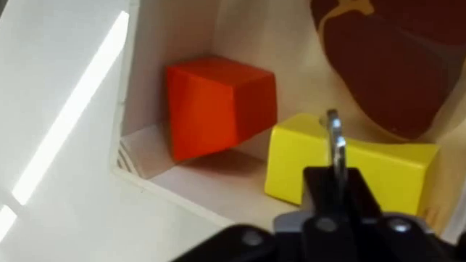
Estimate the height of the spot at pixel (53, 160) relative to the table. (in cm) 0.0
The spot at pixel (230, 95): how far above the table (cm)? 4.1
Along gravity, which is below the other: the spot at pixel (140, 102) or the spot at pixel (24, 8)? spot at pixel (24, 8)
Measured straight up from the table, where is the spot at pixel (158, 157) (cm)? 4.8
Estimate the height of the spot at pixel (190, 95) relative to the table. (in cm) 4.2
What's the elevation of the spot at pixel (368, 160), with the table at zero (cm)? 3.1
